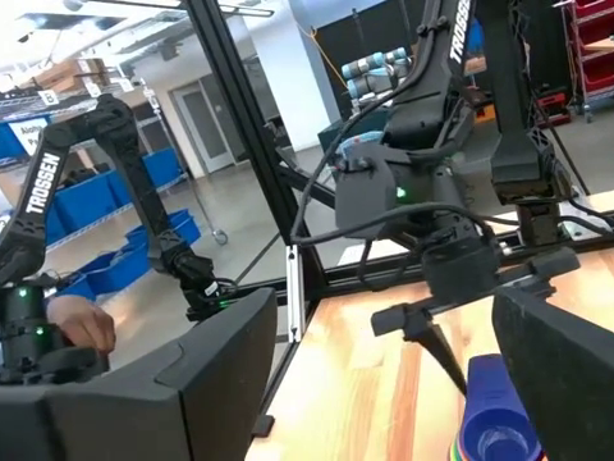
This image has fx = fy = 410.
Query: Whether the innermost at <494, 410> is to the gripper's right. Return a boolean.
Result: true
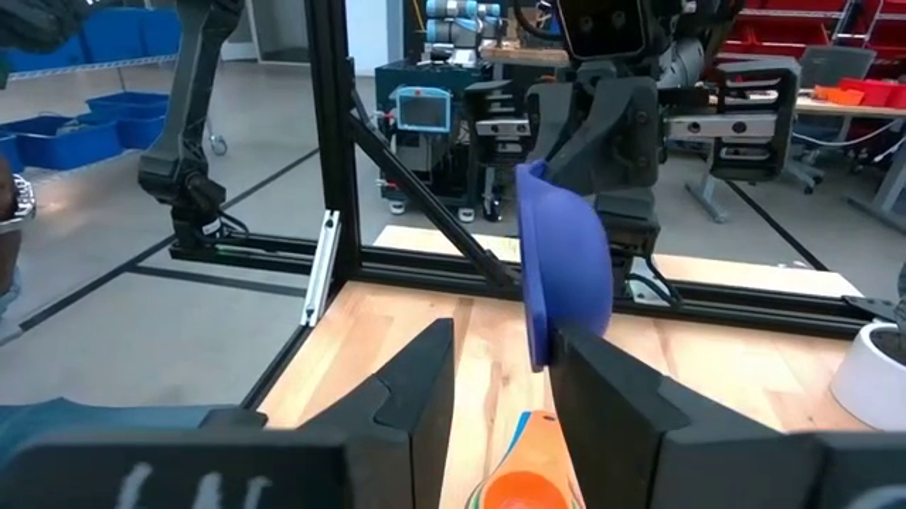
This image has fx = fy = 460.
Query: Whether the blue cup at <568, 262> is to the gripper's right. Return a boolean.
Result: true
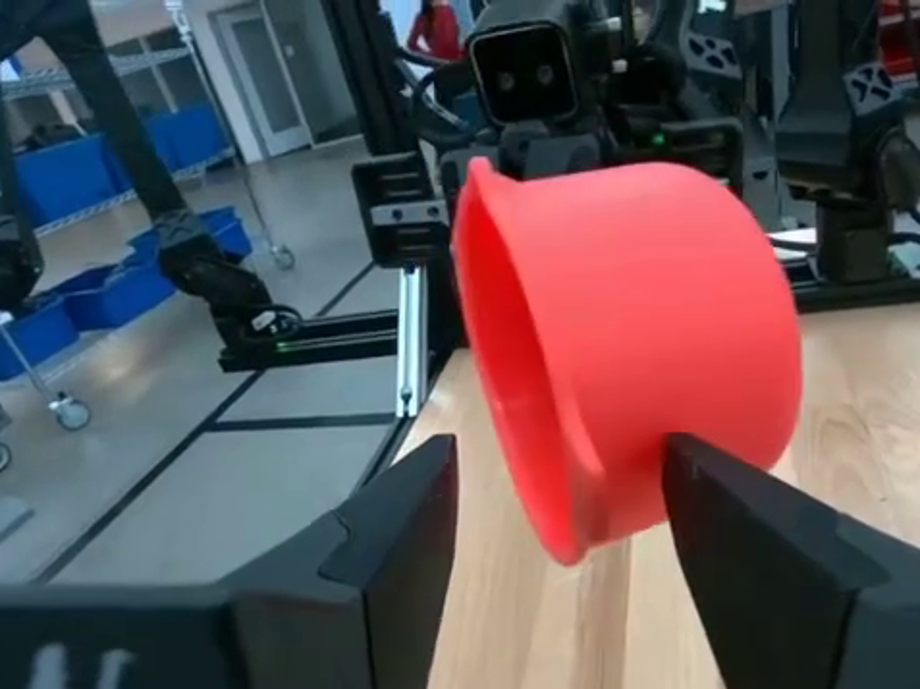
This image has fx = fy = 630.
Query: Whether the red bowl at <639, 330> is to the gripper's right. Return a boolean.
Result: true
